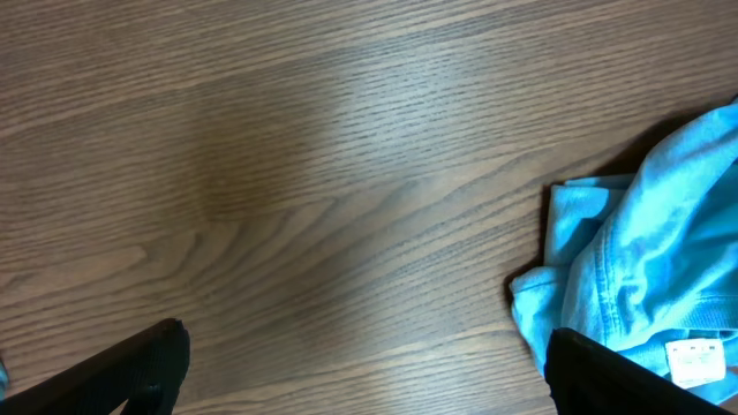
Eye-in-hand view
### Should the jaws be shifted right to match up with the white tag near (695, 355)? Reply YES or NO.
YES.

### Which one, up or down in the camera frame, makes the tool point straight at the white tag near (695, 355)?
Down.

### What's the distance to the white tag near (695, 355) from the camera position in centimeters?
~27.1 cm.

